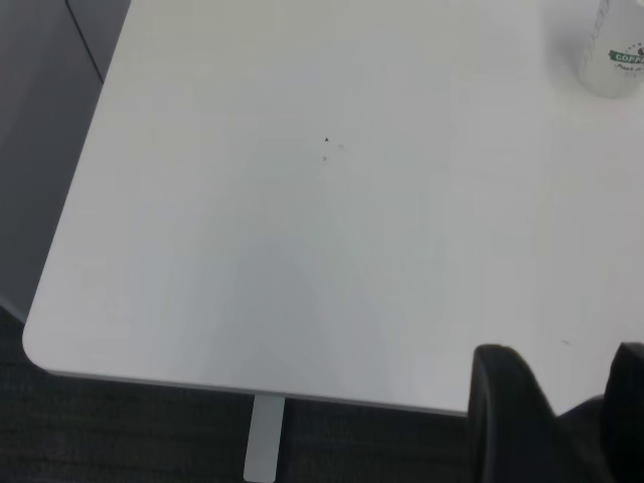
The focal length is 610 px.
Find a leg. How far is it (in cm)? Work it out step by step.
Pixel: (263, 448)
Edges: (249, 437), (279, 441)
Size in pixels = √((279 − 249)² + (441 − 437)²) = 30 px
Real size ≈ 6.1 cm
Depth = focal length × real size ÷ size in pixels = 610 × 6.1 ÷ 30 = 124.0 cm
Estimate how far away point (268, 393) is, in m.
0.477
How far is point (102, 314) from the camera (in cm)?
49.4
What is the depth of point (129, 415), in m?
1.294
